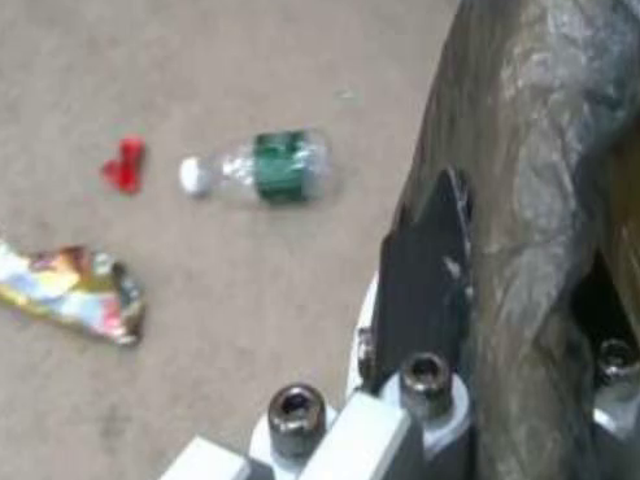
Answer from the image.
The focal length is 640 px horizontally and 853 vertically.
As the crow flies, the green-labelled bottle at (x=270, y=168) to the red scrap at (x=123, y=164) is twenty centimetres.
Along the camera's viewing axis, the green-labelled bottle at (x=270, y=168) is sixty-eight centimetres out.
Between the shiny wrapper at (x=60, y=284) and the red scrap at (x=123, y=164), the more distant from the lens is the red scrap.
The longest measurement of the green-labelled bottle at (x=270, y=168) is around eighteen centimetres.
